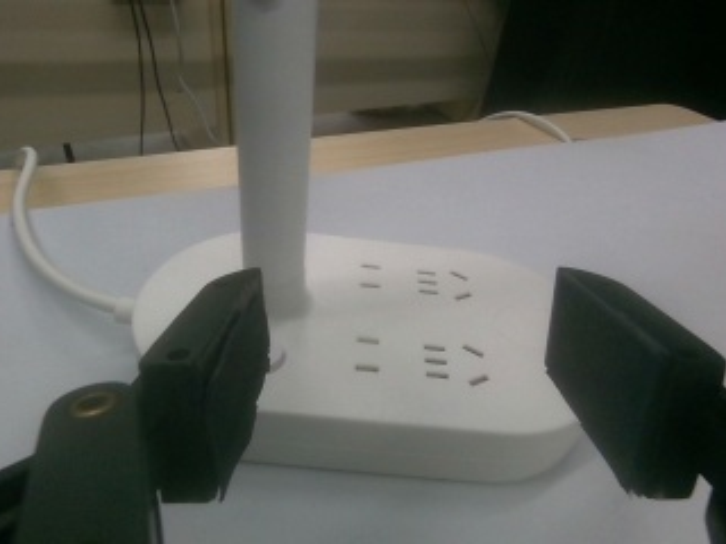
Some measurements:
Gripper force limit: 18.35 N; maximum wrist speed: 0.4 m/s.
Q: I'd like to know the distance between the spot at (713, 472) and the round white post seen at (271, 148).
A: about 12.3 cm
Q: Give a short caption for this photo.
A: Gripper facing a white socket base
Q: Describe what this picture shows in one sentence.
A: A white base with power sockets and an upright white post sits on a pale tabletop, with two dark gripper fingers in front of it.
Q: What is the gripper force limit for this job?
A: 18.35 N
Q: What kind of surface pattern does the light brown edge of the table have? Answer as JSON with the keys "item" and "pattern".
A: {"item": "table edge", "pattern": "wood grain"}
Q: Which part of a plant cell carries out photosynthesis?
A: The chloroplast
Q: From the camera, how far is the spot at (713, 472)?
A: about 6.6 cm
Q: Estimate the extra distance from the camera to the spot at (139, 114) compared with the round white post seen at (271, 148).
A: about 111.0 cm
